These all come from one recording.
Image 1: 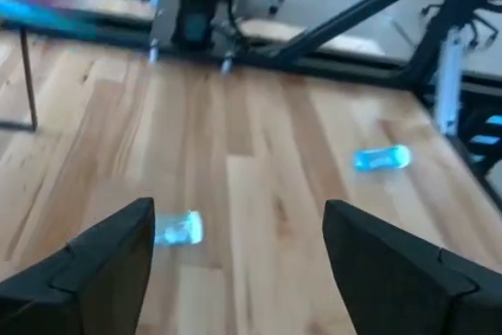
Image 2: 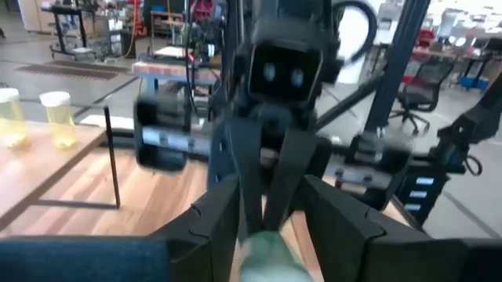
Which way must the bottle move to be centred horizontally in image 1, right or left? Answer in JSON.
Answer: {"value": "left"}
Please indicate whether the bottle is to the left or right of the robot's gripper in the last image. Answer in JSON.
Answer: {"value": "left"}
